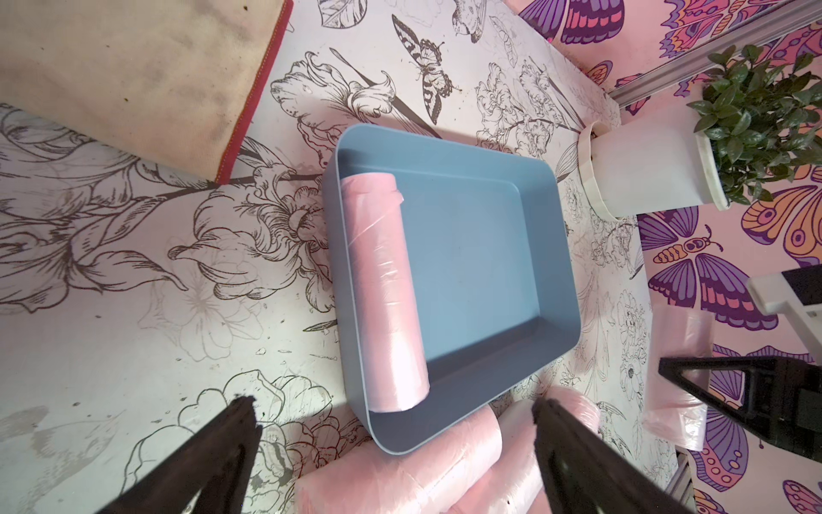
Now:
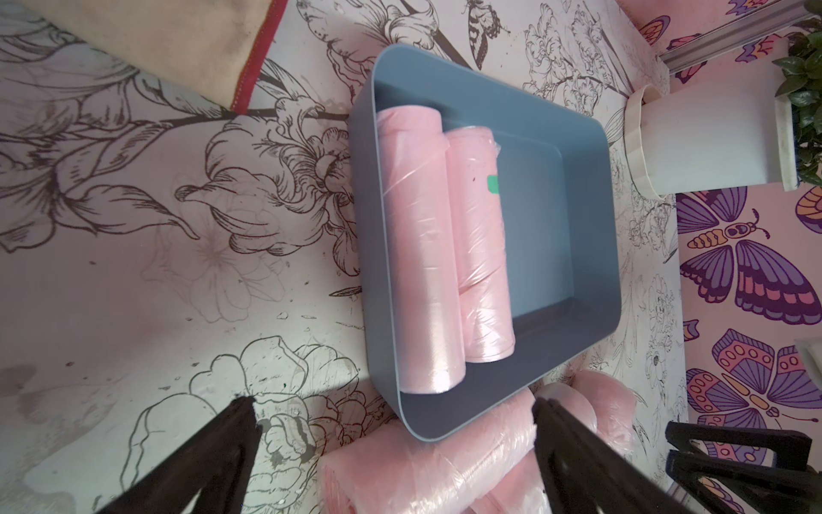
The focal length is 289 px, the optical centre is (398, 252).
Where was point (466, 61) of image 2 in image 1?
[422, 119]
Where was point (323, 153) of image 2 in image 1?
[295, 208]
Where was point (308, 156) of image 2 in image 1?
[282, 212]
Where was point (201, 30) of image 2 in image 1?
[191, 123]
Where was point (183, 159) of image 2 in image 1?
[174, 225]
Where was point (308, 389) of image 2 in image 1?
[285, 416]
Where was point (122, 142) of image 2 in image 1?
[125, 215]
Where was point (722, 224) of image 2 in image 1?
[681, 239]
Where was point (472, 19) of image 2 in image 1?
[425, 84]
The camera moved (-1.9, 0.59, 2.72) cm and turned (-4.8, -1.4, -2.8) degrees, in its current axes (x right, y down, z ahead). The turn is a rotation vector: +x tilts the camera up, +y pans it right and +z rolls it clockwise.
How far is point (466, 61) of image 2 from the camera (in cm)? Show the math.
Match in image 1: (422, 119)
Lens distortion: small, but non-square pixels can throw off triangulation
Estimated depth ~ 22.8 cm
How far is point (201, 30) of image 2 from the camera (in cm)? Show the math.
Match in image 1: (191, 123)
Lens distortion: small, but non-square pixels can throw off triangulation
Estimated depth ~ 12.0 cm
